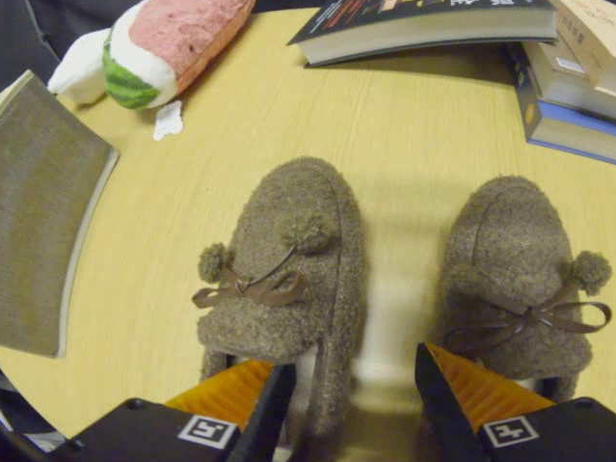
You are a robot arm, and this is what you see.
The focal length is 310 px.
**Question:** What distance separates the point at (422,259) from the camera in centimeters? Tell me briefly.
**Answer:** I'd estimate 19.2 cm.

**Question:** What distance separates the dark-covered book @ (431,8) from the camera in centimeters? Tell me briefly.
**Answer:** I'd estimate 18.9 cm.

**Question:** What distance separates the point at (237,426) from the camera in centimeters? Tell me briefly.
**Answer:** I'd estimate 7.4 cm.

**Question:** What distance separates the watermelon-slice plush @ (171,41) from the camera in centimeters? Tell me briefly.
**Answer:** I'd estimate 24.8 cm.

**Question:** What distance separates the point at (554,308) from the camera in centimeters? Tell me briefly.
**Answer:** I'd estimate 9.9 cm.

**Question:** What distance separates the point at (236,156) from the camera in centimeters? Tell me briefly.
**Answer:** I'd estimate 26.9 cm.

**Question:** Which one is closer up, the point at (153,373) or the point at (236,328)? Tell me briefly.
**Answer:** The point at (236,328) is nearer the lens.

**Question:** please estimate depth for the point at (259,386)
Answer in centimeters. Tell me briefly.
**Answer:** Around 10.8 cm.

